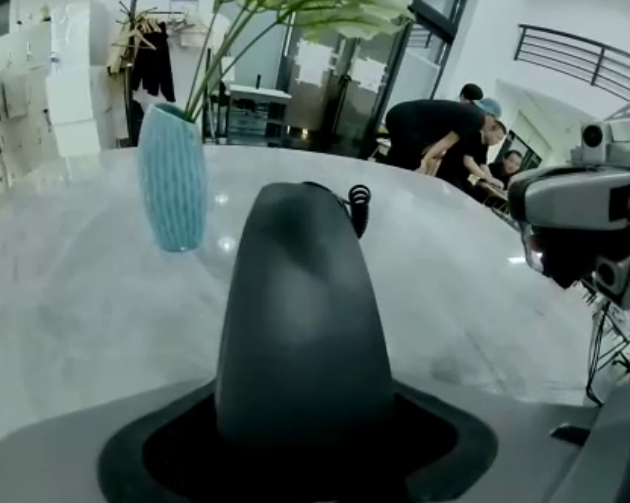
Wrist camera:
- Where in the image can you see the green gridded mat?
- This image doesn't seem to have a green gridded mat in it.
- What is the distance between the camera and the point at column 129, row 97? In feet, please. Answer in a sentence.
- Measured from the camera, the point at column 129, row 97 is 5.3 feet away.
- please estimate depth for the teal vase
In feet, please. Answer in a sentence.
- The distance from the camera to the teal vase comes out to 0.5 feet.
